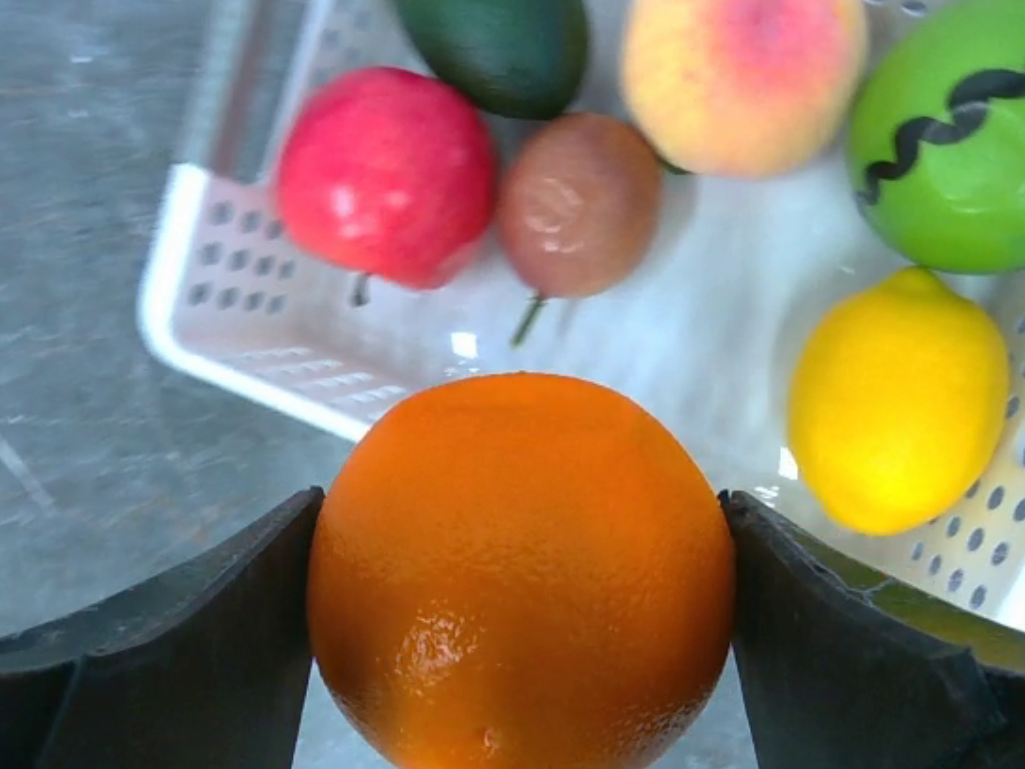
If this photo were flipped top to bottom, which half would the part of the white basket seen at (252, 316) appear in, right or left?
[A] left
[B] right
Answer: [A]
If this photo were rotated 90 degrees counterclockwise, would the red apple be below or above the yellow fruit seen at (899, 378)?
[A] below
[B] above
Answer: [A]
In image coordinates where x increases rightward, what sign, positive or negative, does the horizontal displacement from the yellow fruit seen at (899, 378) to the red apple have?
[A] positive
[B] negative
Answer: [B]
